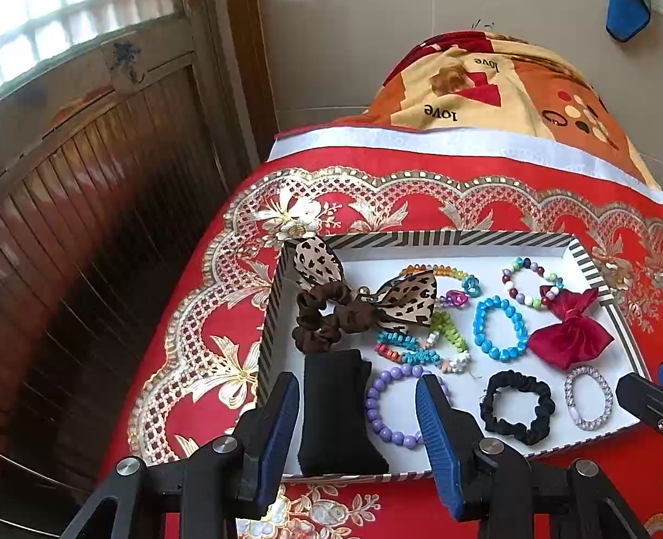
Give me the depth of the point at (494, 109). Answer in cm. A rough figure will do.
The depth is 44 centimetres.

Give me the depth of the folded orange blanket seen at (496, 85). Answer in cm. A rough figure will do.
The depth is 45 centimetres.

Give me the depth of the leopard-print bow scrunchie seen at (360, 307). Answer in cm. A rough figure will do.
The depth is 27 centimetres.

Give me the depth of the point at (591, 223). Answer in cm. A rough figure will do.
The depth is 36 centimetres.

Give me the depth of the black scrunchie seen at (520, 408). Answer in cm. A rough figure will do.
The depth is 22 centimetres.

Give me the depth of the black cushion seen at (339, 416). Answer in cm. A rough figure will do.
The depth is 20 centimetres.

